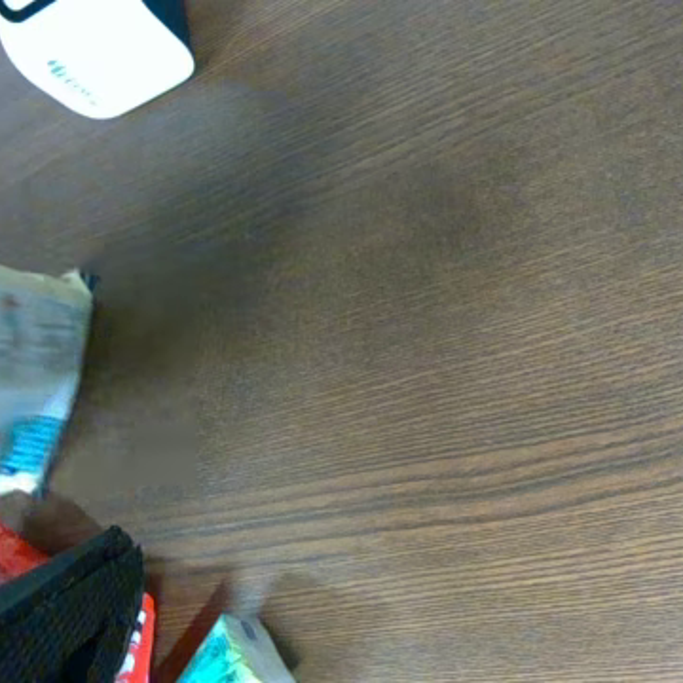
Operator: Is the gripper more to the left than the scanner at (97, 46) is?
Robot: nope
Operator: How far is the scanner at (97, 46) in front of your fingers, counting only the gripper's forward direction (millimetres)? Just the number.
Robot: 287
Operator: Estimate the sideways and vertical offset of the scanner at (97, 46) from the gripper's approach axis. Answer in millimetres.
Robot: 180 left, 78 up
